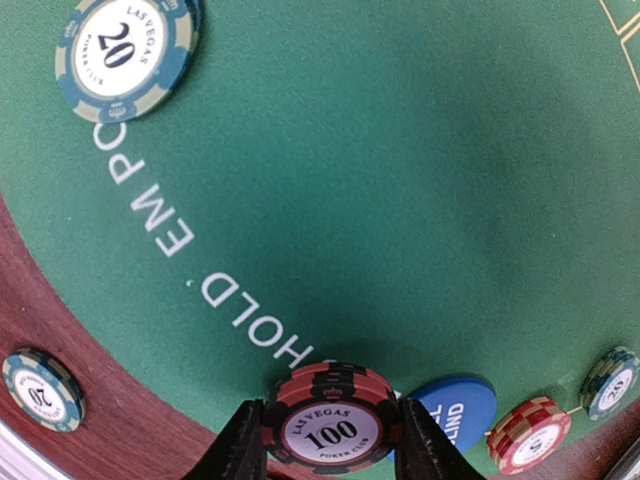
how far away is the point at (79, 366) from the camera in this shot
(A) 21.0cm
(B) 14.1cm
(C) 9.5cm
(C) 9.5cm
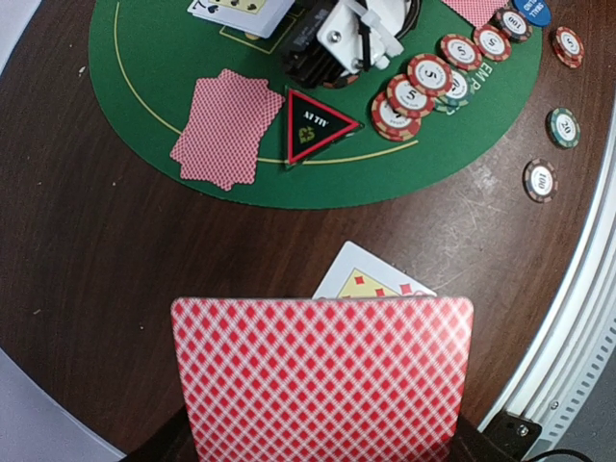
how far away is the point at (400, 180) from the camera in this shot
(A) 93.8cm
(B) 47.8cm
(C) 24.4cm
(C) 24.4cm
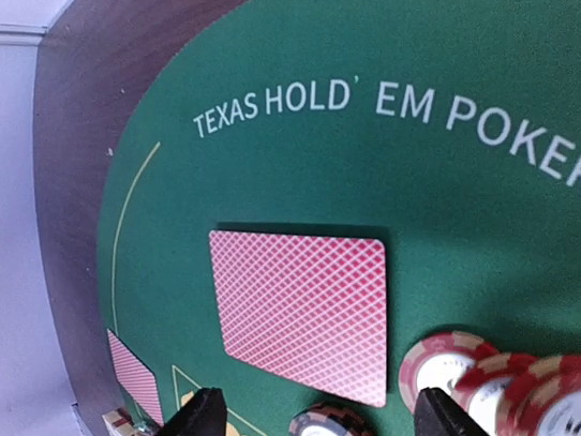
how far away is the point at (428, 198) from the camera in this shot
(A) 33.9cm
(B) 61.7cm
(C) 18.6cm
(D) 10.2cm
(D) 10.2cm
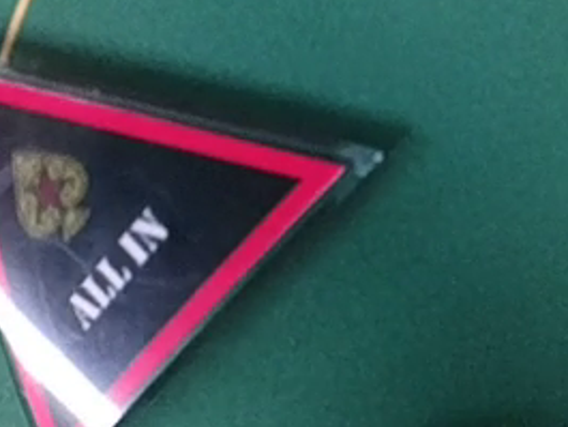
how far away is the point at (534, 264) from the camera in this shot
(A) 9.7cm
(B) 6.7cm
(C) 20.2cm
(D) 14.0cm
(A) 9.7cm
